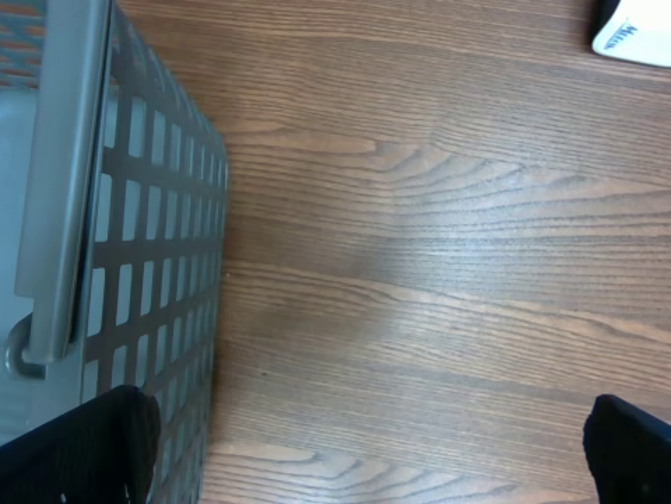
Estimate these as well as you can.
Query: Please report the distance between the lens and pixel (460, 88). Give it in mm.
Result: 399 millimetres
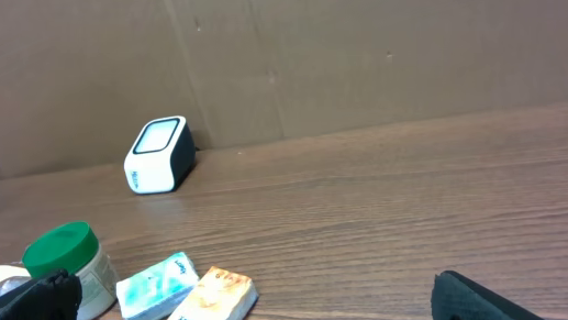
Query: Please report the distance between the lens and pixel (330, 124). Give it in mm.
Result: 635 millimetres
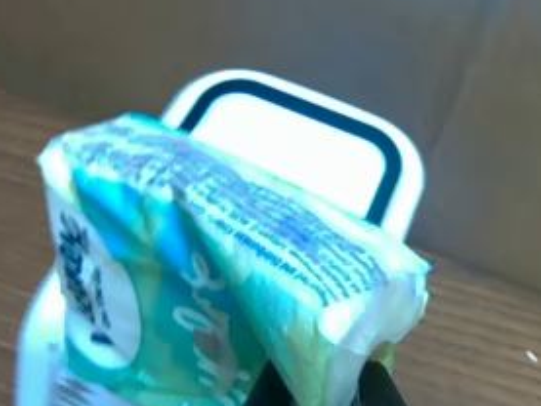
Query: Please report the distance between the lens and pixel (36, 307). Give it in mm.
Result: 180 millimetres
